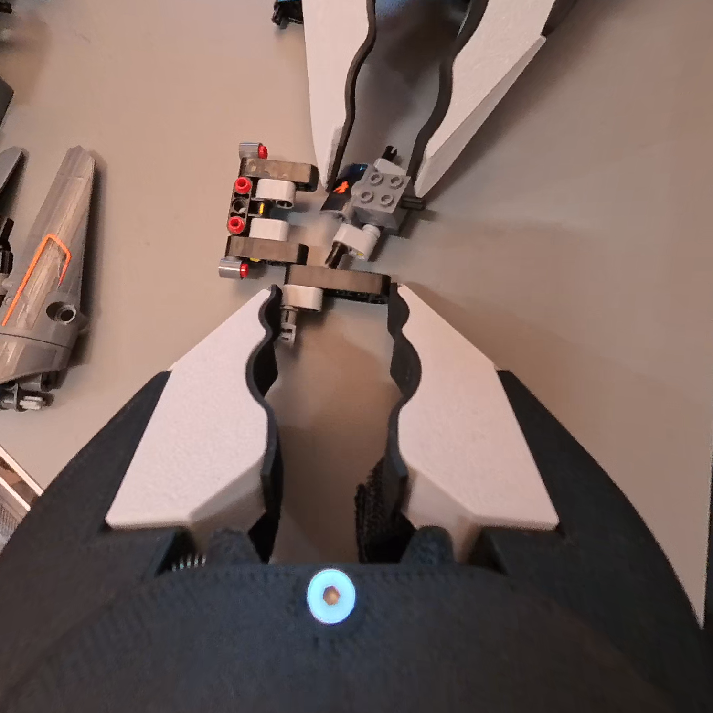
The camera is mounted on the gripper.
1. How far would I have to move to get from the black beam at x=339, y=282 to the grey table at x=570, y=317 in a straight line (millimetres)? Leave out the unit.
92
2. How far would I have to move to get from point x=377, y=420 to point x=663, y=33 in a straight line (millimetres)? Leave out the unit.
220
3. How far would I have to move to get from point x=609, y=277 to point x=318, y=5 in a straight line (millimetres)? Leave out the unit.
142
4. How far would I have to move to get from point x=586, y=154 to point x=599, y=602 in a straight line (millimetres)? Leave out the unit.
175
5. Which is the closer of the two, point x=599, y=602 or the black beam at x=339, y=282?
point x=599, y=602
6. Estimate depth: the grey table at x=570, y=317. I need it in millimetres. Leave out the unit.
155
